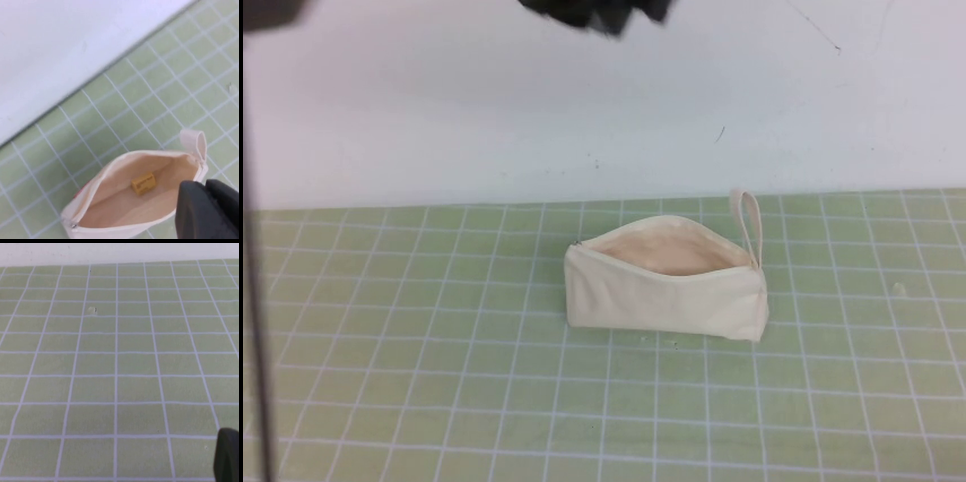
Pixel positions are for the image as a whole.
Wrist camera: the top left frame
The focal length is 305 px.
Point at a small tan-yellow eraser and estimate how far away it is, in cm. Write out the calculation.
Location: (143, 183)
Opposite edges: (132, 189), (155, 179)
Size in the image = sqrt((155 - 132)**2 + (189 - 179)**2) = 25 px
Actual size ~ 3.9 cm
Depth = focal length * actual size / size in the image = 305 * 3.9 / 25 = 47.6 cm
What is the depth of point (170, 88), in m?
0.556
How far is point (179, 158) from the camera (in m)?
0.463
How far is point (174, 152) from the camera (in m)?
0.457
